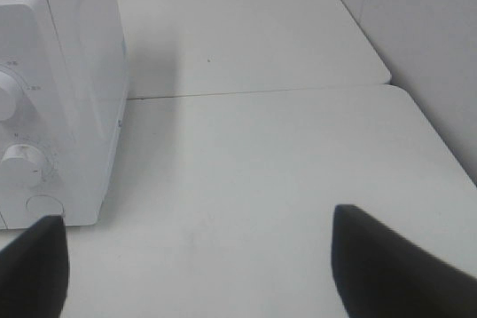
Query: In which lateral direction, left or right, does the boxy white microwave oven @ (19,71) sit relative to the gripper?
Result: left
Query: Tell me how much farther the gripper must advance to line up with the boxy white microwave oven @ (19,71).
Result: 23.4 cm
